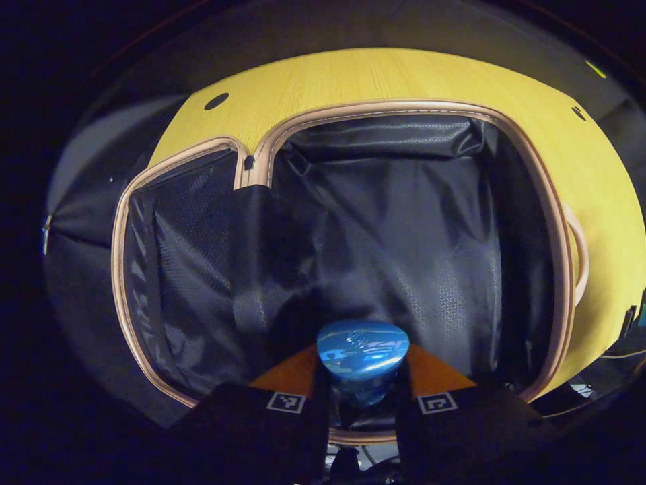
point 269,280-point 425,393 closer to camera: point 425,393
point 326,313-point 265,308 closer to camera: point 265,308
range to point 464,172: 0.16 m
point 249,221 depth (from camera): 0.14 m
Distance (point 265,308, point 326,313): 0.05 m
